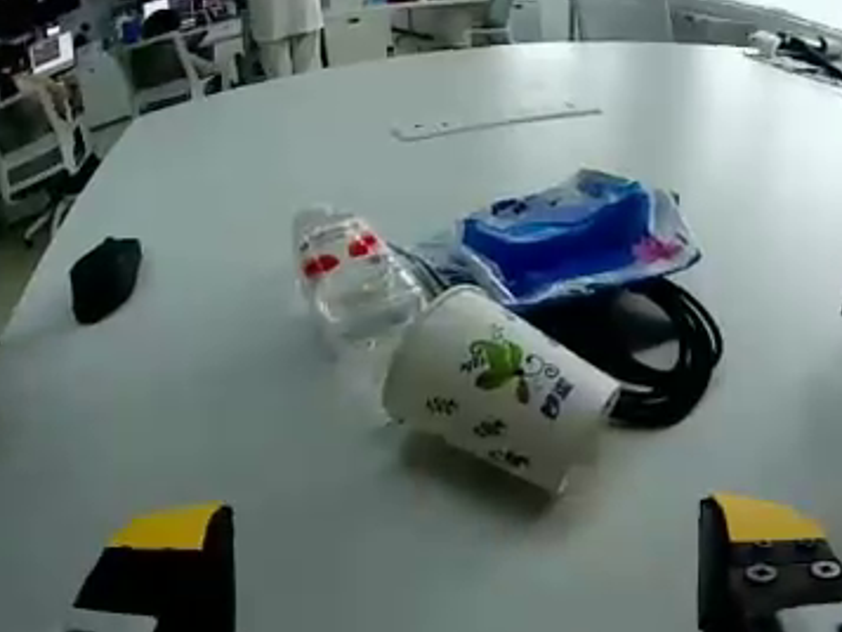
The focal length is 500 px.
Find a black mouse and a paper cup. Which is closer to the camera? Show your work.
Black mouse: at (104, 274), depth ≈ 31.6 cm
Paper cup: at (477, 376), depth ≈ 18.8 cm
Comparison: 18.8 < 31.6
Closer to the camera: paper cup
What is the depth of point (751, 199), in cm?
43.1
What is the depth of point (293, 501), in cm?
20.1
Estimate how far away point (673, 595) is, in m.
0.16
